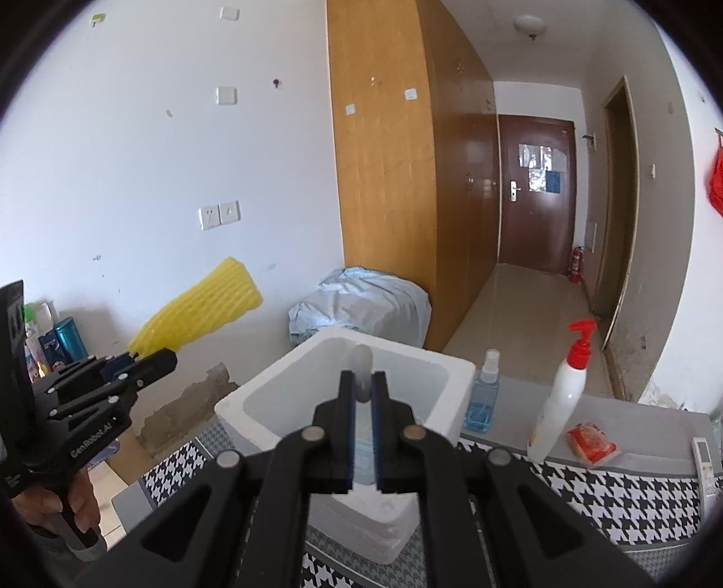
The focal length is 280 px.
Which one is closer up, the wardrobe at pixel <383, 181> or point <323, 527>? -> Point <323, 527>
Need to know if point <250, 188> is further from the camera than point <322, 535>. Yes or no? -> Yes
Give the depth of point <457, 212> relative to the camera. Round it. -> 1.51 m
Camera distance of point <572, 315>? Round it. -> 1.98 m
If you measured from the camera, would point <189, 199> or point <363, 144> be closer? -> Point <189, 199>
